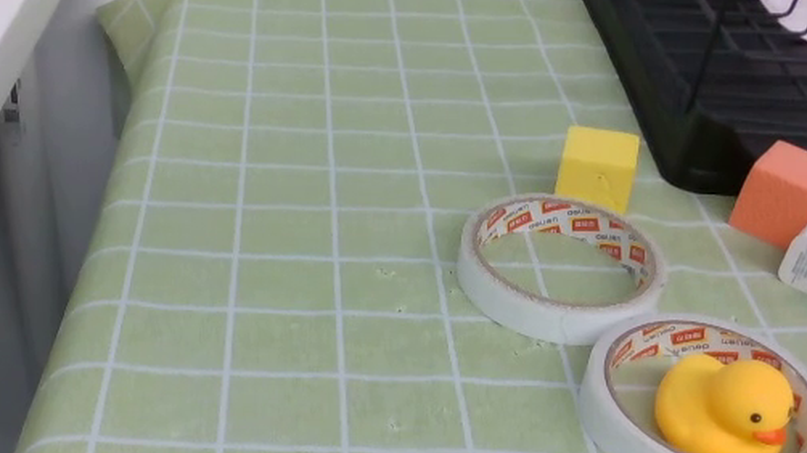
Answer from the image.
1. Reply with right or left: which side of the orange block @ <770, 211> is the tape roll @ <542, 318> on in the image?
left
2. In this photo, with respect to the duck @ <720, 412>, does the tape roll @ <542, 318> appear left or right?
left
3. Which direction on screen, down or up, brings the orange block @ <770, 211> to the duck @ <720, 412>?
down
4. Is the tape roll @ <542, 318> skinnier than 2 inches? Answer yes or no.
no
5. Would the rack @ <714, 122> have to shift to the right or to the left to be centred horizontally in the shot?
left
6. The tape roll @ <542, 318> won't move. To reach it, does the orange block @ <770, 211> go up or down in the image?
down
